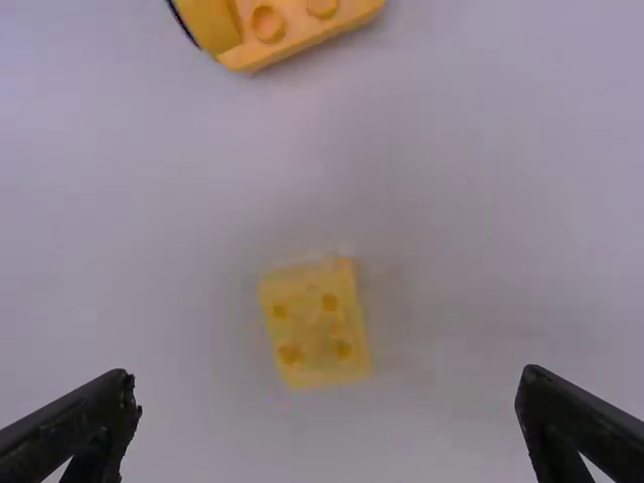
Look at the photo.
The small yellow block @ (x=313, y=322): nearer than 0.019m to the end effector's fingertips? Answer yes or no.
no
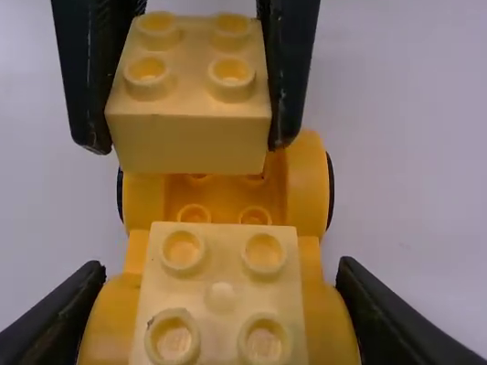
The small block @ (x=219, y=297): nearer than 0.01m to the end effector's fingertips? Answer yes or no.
no
